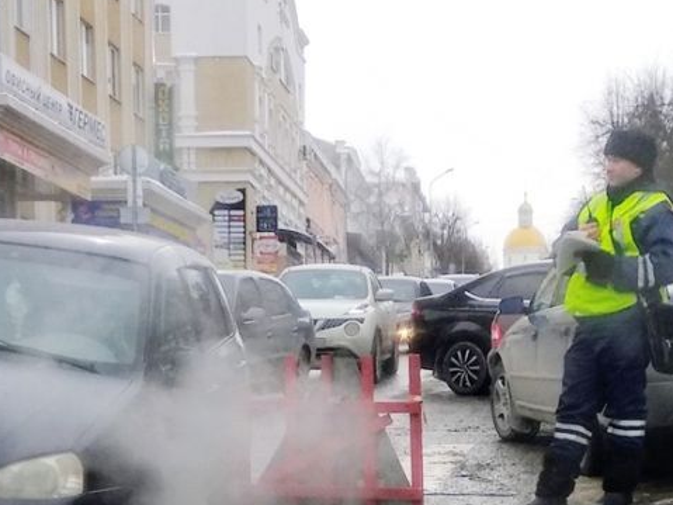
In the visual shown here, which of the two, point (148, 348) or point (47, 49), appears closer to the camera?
point (148, 348)

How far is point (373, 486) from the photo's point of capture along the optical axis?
562 centimetres

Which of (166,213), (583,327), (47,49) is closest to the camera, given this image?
(583,327)

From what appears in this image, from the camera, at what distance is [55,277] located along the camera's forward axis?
629 cm

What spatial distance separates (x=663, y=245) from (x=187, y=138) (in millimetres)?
57483

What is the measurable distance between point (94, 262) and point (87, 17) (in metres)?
32.9

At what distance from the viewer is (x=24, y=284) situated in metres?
6.24

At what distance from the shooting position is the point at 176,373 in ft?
19.7

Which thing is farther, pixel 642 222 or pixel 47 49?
pixel 47 49

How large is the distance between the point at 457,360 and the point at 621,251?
917 cm

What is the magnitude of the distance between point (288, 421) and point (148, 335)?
76 centimetres

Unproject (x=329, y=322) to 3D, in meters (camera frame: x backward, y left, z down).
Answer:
(-16.83, 0.09, 0.91)

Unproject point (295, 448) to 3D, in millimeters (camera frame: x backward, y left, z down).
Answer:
(-5812, 182, 877)

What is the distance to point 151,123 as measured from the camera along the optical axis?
45628mm

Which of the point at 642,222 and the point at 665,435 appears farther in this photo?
the point at 665,435

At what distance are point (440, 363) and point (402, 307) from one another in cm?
639

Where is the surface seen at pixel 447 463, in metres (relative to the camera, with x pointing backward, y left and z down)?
(-9.35, -0.80, 1.53)

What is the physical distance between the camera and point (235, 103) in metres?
64.3

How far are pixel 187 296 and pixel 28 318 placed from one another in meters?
0.97

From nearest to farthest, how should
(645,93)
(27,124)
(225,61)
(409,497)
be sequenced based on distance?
(409,497) → (27,124) → (645,93) → (225,61)

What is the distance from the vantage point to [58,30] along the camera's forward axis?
1407 inches

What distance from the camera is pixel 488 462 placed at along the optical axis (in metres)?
9.37

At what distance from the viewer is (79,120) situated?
32.1 meters
